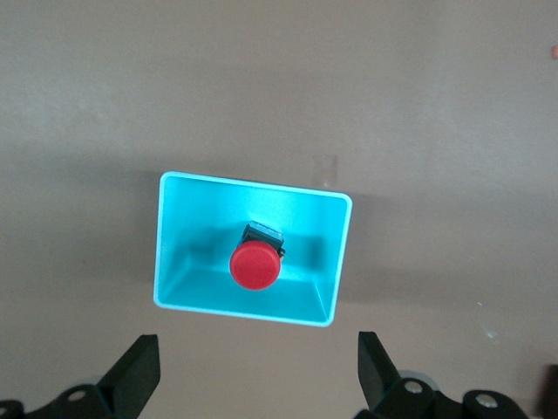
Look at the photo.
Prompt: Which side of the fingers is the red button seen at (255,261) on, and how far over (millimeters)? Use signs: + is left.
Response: +11

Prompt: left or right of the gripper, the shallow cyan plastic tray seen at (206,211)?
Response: left

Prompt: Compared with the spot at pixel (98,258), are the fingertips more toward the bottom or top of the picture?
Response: bottom

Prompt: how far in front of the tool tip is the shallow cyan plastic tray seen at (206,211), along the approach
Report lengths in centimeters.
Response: 17.5

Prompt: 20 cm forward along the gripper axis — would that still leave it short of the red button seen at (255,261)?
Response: no

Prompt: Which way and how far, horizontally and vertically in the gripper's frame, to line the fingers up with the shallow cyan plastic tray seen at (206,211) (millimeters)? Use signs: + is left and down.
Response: (+65, -49)

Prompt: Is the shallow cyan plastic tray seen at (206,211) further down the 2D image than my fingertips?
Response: no

